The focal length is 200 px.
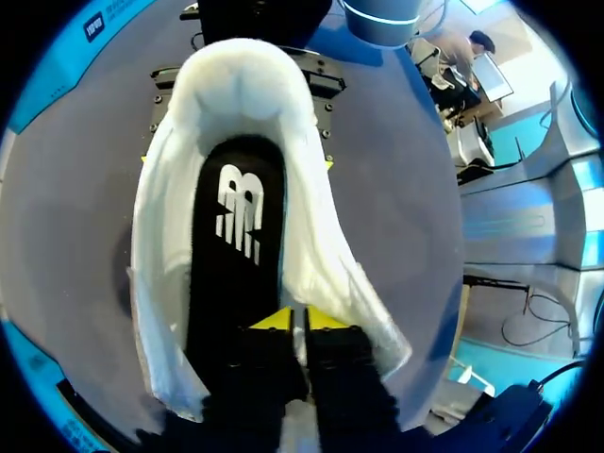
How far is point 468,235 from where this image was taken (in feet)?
1.47

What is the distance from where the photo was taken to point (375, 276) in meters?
0.19

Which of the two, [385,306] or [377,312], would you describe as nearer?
[377,312]

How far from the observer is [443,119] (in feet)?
4.99

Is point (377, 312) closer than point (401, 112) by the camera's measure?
Yes

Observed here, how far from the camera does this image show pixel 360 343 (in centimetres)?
7.3

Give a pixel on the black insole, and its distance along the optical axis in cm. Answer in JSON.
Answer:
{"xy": [237, 237], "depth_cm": 11.8}

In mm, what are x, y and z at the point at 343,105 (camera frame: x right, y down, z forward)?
(49, -145, 193)

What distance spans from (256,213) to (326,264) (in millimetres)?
56

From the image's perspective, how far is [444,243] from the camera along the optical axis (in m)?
0.23

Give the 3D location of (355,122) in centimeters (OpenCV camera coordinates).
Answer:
(6.2, -12.3, 19.6)

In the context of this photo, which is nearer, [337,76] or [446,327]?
[337,76]

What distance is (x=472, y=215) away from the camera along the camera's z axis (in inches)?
17.29

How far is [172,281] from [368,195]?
183 mm

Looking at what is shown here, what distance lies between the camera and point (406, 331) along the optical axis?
20.0 cm

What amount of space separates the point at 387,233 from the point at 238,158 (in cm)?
16.1

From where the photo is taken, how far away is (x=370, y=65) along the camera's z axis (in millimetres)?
221

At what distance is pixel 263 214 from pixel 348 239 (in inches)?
3.59
